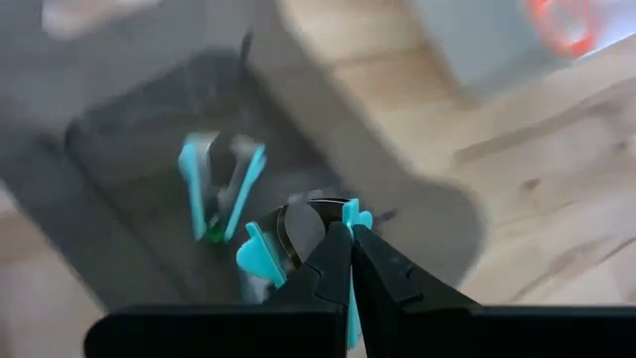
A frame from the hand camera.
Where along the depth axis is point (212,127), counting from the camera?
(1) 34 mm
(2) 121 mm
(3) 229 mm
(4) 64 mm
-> 3
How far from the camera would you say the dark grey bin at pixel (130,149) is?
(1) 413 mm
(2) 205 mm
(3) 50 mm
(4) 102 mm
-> 2
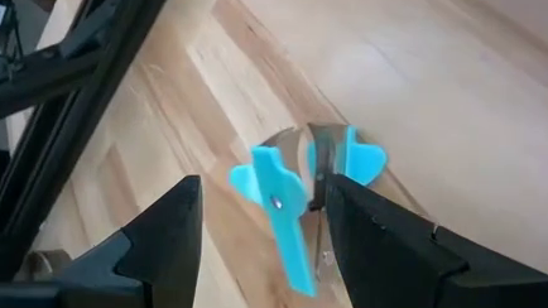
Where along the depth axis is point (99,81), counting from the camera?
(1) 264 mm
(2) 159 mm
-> 1
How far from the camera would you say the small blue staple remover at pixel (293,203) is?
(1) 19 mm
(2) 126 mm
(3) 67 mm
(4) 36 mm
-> 2
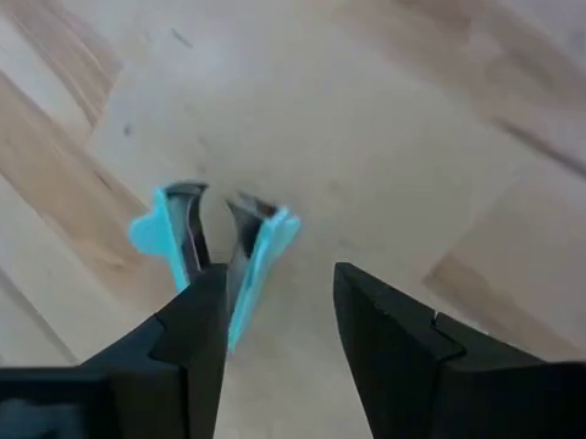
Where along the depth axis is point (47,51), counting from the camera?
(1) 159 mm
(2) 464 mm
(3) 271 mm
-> 1
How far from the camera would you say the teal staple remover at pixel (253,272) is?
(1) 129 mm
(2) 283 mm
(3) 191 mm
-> 1
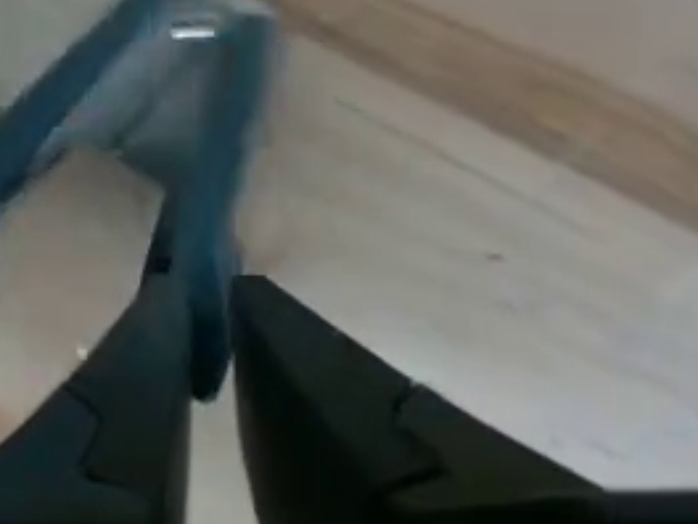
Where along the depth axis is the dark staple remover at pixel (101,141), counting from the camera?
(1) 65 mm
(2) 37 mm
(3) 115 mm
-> 3
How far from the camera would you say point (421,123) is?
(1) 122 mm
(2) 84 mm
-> 1
